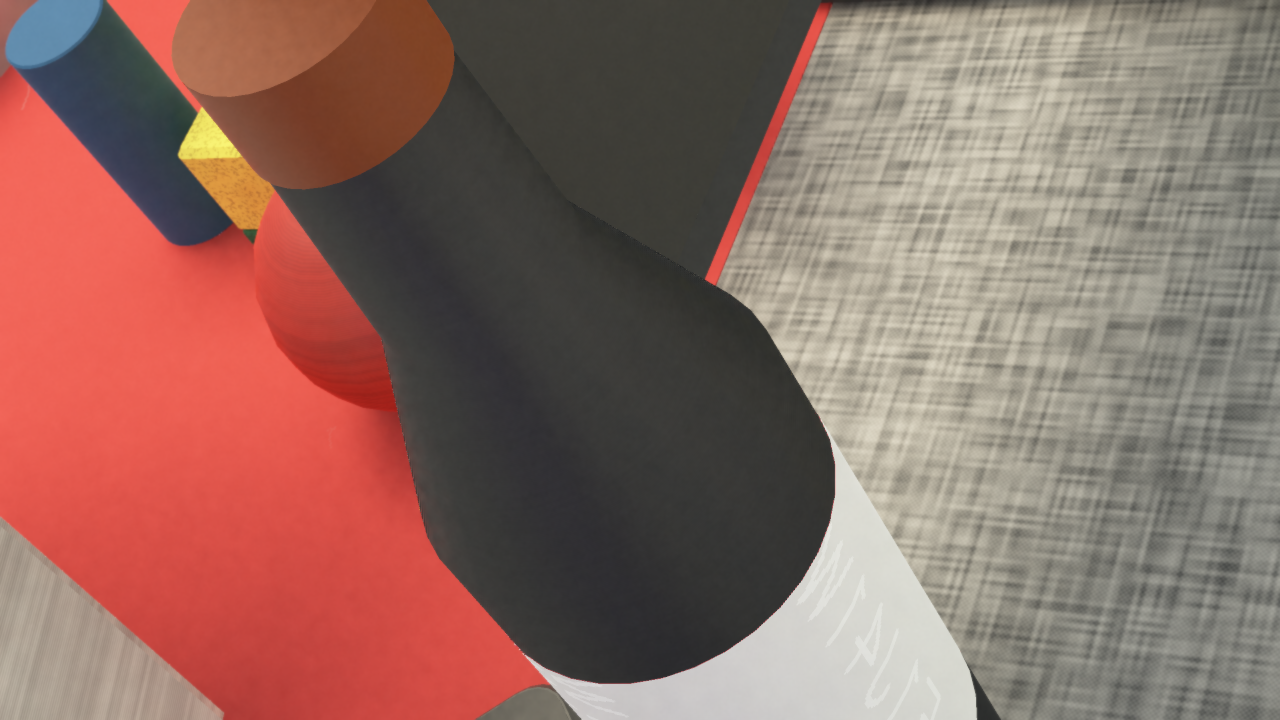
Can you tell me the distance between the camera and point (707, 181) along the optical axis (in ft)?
1.367

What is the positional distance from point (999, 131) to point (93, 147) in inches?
9.66

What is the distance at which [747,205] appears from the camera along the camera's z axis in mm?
545

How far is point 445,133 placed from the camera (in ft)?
0.887

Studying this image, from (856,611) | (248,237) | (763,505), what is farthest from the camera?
(248,237)

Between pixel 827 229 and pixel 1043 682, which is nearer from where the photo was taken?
pixel 1043 682

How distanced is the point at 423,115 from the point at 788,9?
189 mm

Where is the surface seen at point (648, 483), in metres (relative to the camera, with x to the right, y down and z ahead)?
(0.001, 0.017, 0.303)

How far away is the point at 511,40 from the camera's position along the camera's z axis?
359 millimetres

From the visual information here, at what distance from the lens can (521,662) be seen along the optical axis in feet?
1.602

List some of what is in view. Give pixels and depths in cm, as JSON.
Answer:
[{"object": "cylinder", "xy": [117, 109], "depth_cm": 58.7}]

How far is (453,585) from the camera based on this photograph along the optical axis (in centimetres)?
51.0

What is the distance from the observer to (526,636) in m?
0.327

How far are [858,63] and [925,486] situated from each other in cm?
13.5

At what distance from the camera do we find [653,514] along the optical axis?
0.305m

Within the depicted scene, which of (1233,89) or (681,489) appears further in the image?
(1233,89)

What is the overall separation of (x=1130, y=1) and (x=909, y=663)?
23.4cm

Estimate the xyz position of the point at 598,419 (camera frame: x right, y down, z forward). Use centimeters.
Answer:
(-0.6, 0.8, 29.8)
